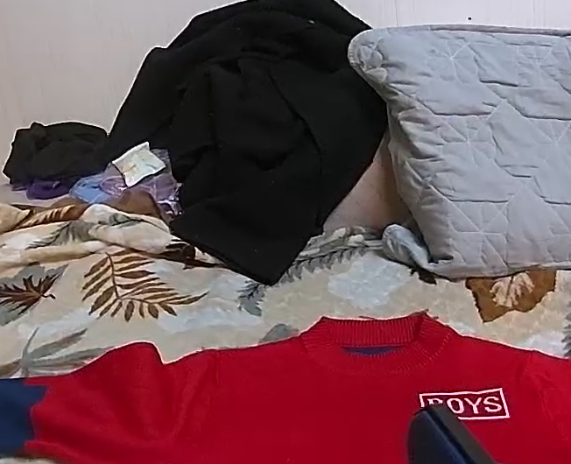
Question: Please report the distance between the lens and the leaf-print blanket near 21,315. (Unit: cm) Tell me briefly.
Answer: I'd say 61.3 cm.

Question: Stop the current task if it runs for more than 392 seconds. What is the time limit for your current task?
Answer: 392 seconds

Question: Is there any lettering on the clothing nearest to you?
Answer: Yes, there is white lettering on it.

Question: Find the distance between the spot at pixel 369,215 and the camera. (Unit: cm) Tell me briefly.
Answer: Its depth is about 79.9 cm.

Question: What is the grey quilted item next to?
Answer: It is next to a heap of black fabric.

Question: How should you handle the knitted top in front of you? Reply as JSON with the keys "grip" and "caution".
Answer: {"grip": "pinch a fold of the fabric gently", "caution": "avoid pulling hard, as the knit can stretch or snag"}

